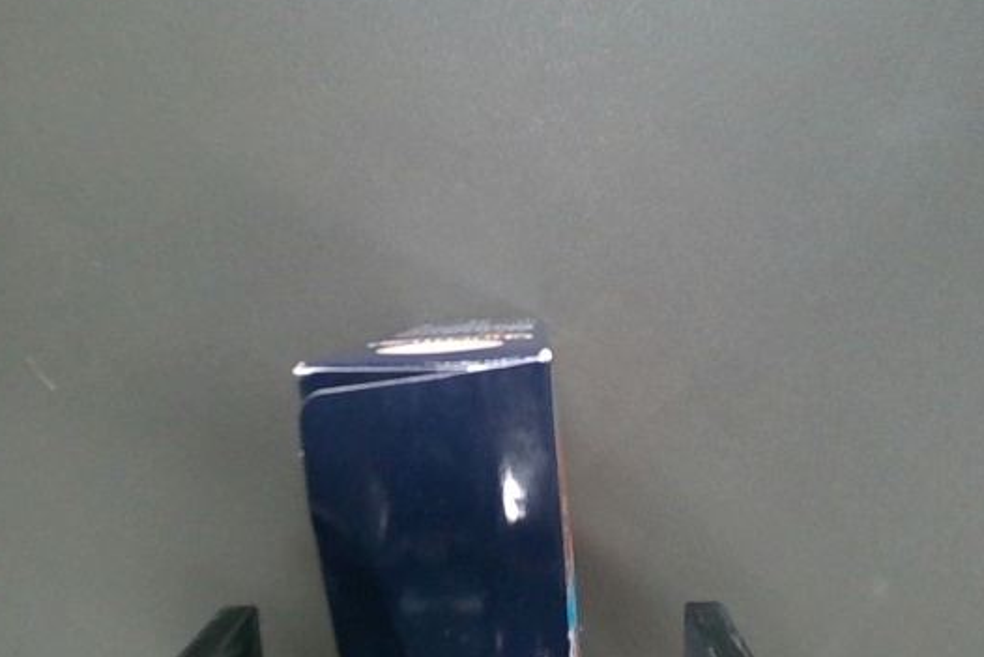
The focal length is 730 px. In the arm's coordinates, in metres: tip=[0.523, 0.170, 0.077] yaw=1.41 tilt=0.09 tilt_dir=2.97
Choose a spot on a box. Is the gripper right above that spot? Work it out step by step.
Box: at (440, 532)
Going straight down, the gripper lands at: (465, 603)
Gap right in the image ~ -0.001 m
Gap up in the image ~ 0.029 m
Image right, in the arm's axes = (cos(yaw), sin(yaw)) = (cos(1.41), sin(1.41)) = (0.160, 0.987)
Image up, in the arm's axes = (-sin(yaw), cos(yaw)) = (-0.987, 0.160)
Move = gap right * image right + gap up * image up = -0.001 * (0.160, 0.987) + 0.029 * (-0.987, 0.160) = (-0.029, 0.004) m
Target = tip + move = (0.523, 0.170) + (-0.029, 0.004) = (0.494, 0.174) m
Distance to move = sqrt((-0.029)**2 + 0.004**2) = 0.029 m
Lined up (within 0.02 m)? 0.029 >= 0.02, so no
